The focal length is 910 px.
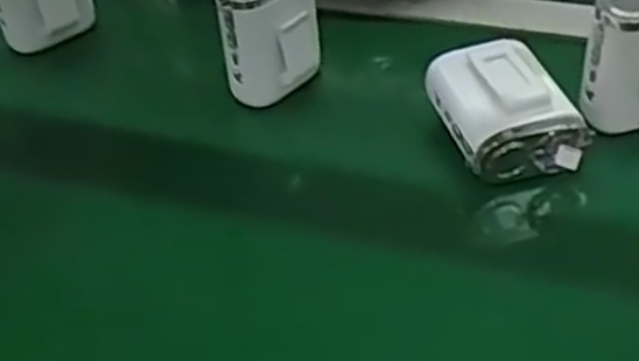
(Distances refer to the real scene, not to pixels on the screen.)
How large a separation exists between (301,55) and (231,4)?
5.8 centimetres

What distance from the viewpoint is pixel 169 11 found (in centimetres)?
71.9

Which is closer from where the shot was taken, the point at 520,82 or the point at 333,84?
the point at 520,82

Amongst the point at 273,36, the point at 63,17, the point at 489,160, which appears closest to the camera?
the point at 489,160

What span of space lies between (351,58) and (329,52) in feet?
0.058

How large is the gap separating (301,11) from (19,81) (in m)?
0.225

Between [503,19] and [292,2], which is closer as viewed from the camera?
[292,2]

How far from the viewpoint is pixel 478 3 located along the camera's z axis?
668 millimetres

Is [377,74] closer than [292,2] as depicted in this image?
No

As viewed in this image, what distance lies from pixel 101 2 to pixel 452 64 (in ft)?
0.984

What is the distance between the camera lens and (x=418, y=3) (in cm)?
67.2

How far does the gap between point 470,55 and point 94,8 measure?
0.988 ft

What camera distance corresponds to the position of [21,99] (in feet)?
2.135

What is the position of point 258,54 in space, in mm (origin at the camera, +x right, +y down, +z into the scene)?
(-38, -79, 569)

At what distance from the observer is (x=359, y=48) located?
71.0 cm

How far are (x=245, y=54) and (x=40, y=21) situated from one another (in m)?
0.169

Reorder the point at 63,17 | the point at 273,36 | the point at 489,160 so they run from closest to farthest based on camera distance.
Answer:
the point at 489,160 → the point at 273,36 → the point at 63,17

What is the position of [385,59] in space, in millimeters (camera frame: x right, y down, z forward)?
(51, -94, 706)

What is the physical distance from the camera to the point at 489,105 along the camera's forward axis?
20.15 inches

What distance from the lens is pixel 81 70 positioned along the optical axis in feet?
2.254

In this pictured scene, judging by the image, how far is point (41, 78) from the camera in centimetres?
66.7

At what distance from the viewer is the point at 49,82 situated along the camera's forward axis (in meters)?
0.669

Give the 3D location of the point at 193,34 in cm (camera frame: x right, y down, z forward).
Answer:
(-10.1, -11.7, 72.6)
